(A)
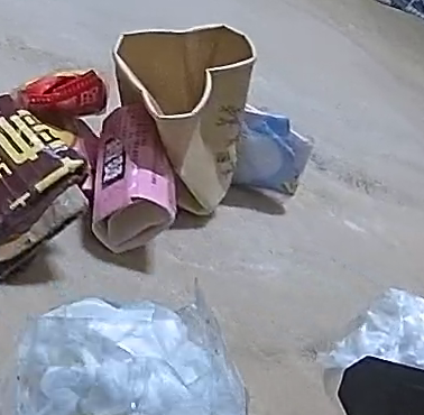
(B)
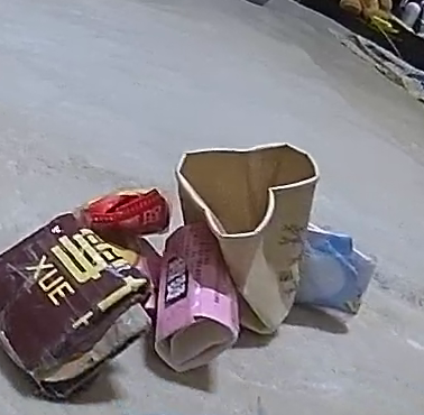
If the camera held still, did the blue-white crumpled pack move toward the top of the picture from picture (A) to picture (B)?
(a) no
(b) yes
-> a
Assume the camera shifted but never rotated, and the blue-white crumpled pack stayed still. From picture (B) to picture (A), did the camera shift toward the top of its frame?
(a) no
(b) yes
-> a
